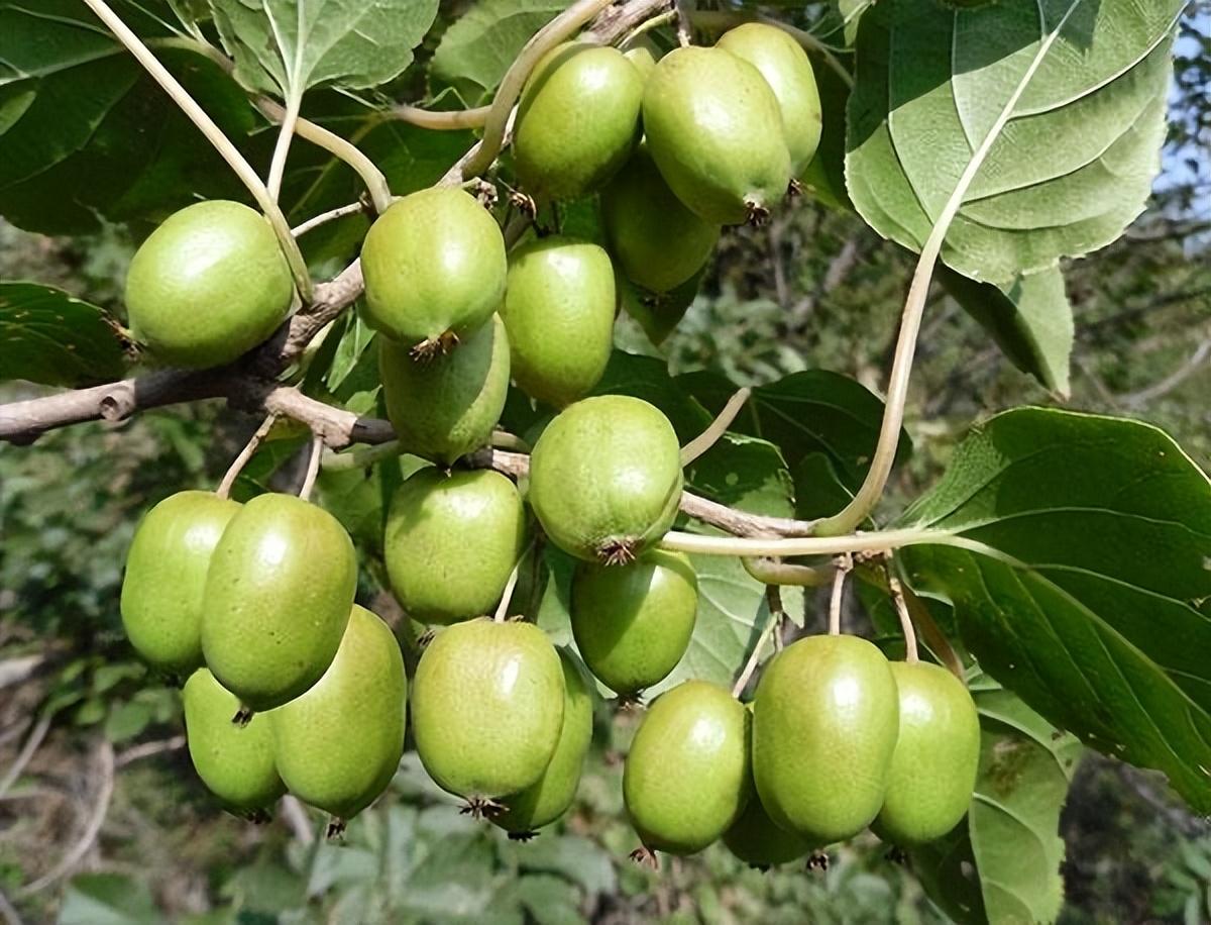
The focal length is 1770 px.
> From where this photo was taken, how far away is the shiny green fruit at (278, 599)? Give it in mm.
The camera is 210 millimeters from the shiny green fruit at (278, 599).
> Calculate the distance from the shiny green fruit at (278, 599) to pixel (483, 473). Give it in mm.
Approximately 36 millimeters.
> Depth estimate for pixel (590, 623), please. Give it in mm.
235 millimeters or so.
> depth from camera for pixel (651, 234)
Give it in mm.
The camera is 247 millimeters from pixel (651, 234).
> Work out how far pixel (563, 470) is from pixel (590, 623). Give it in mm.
About 24 millimeters apart.
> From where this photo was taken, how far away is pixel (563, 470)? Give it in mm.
Maybe 223 millimeters.
